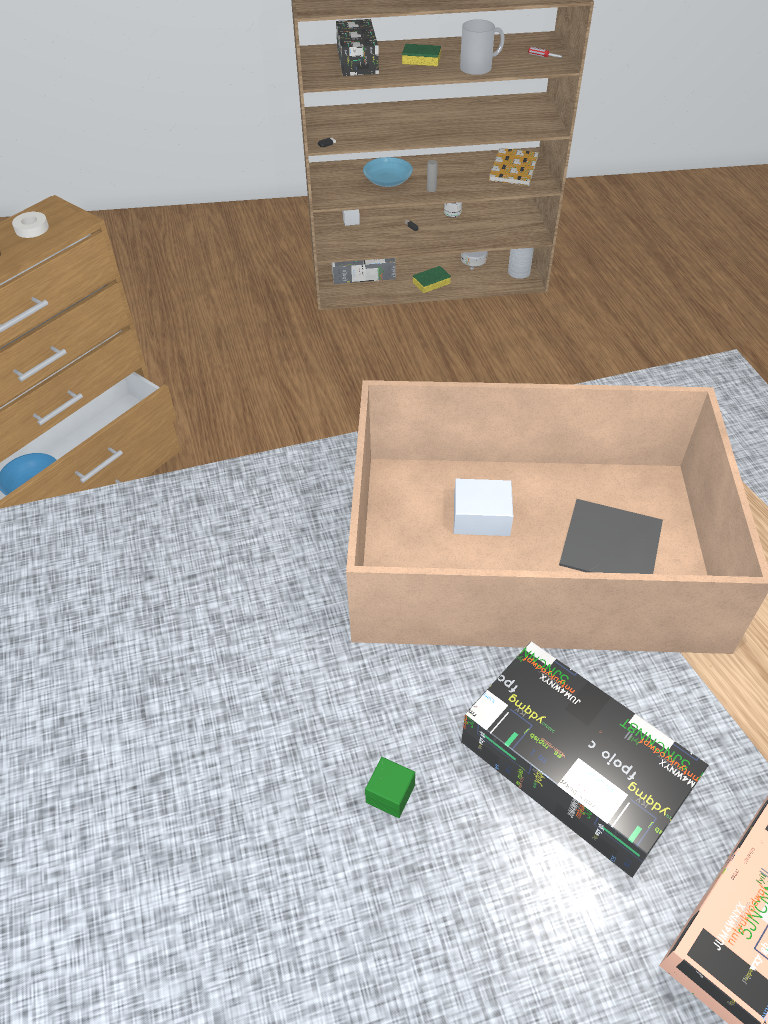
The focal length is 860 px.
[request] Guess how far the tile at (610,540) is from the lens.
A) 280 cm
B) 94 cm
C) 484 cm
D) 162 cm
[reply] B
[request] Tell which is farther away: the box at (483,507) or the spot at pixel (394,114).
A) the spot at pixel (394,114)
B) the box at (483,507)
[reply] A
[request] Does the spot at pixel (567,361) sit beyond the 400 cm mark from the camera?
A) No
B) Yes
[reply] A
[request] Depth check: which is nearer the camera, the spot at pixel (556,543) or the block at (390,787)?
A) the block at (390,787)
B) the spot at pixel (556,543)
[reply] A
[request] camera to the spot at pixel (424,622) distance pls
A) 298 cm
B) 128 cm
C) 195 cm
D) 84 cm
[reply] D
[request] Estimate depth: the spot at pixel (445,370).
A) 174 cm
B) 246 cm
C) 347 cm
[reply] B
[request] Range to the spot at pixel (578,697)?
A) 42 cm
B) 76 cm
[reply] B
